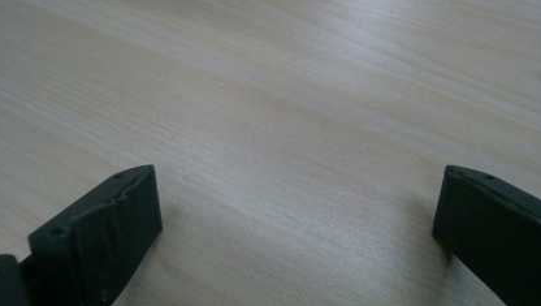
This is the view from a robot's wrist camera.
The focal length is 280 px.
1. What distance separates the surface at <223, 257> from the camera in centimetres? Tell me briefly.
That's 10.1cm.
2. For the surface at <81, 267> and the surface at <65, 159>, whose distance to the camera is larger? Tell me briefly.
Probably the surface at <65, 159>.
3. I'm trying to tell which is farther from the camera, the surface at <55, 99> or the surface at <108, 20>. Tell me briefly.
I think the surface at <108, 20>.
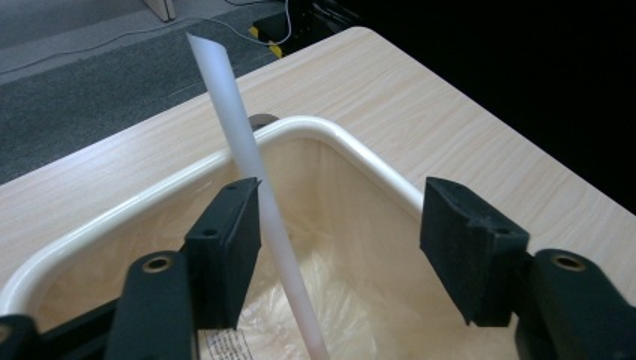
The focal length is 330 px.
4. What distance separates the surface at <158, 47> from the camera in centimetres? Tell me briefly.
That's 133.6cm.
5. For the surface at <378, 287> and the surface at <401, 71>, whose distance to the camera is larger? Tell me briefly.
Probably the surface at <401, 71>.
6. I'm trying to tell which is farther from the camera, the surface at <209, 234> or the surface at <120, 234>. Tell me briefly.
I think the surface at <120, 234>.
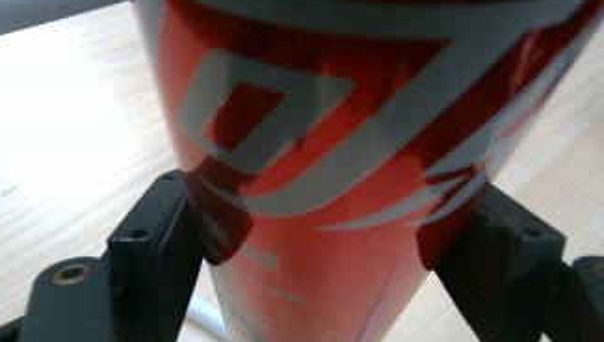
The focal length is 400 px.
7. What distance separates the surface at <560, 223> from the camera in centimetres? Tell me briefly.
That's 27.6cm.
8. For the surface at <108, 129> and the surface at <106, 324>, whose distance to the camera is larger? Tell me briefly.
Probably the surface at <108, 129>.
9. I'm trying to tell which is farther from the camera, the surface at <78, 294> or the surface at <474, 305>. Tell me briefly.
I think the surface at <474, 305>.
